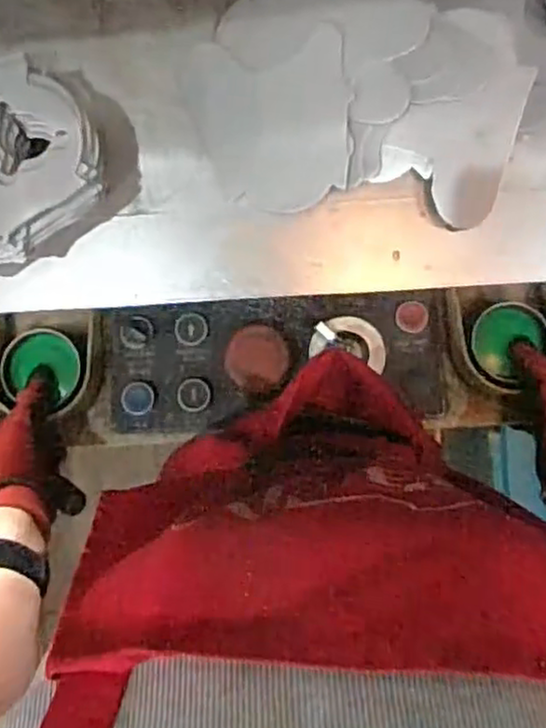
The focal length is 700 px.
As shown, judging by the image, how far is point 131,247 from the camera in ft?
1.831

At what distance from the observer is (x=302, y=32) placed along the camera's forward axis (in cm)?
51.6

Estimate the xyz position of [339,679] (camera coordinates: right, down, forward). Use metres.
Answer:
(0.021, 0.100, 0.230)

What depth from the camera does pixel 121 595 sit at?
26.1 centimetres

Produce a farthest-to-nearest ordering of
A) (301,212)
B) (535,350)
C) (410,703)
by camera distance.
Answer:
(535,350) > (301,212) > (410,703)

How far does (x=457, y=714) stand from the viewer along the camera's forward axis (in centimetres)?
22.1

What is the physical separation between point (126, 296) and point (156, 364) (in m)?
0.090

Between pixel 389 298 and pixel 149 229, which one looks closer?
pixel 149 229

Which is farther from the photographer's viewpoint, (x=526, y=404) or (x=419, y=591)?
(x=526, y=404)

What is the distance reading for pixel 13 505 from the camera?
517mm

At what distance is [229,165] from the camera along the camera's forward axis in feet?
1.792

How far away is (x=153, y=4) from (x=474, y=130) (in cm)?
26.9

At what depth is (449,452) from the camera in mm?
1311

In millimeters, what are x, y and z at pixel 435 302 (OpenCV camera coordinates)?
(147, -56, 633)

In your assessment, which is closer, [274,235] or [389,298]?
[274,235]

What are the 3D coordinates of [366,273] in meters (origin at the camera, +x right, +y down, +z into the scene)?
(0.075, -0.072, 0.557)

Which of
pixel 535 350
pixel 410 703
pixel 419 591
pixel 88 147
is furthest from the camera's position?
pixel 535 350

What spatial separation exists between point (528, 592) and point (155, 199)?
1.351 feet

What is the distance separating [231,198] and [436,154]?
16.1 centimetres

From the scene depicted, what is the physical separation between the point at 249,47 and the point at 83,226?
19.1cm

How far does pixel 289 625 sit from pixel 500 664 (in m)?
0.069

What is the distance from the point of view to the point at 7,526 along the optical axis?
0.509 m

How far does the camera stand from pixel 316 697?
0.228 metres
